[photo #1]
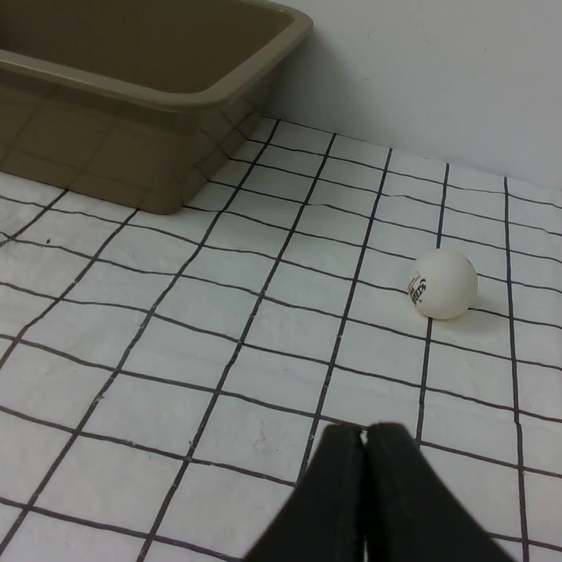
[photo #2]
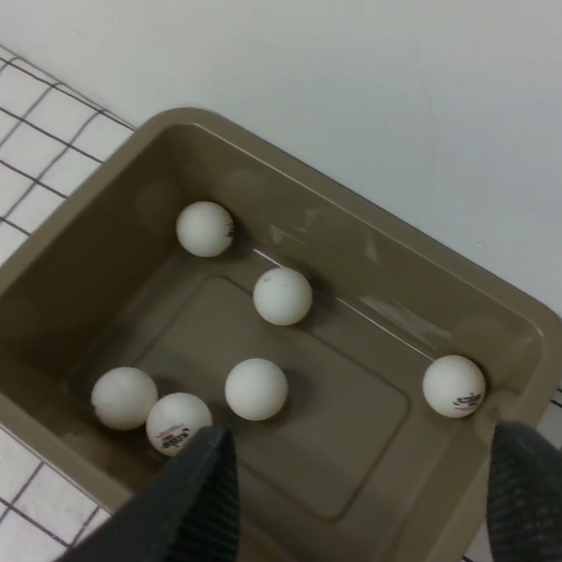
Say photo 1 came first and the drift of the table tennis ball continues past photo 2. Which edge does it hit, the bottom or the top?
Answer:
the bottom
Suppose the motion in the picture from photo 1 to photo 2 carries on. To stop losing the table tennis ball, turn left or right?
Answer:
left
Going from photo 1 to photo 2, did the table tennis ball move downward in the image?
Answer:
yes
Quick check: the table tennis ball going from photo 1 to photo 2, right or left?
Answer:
left
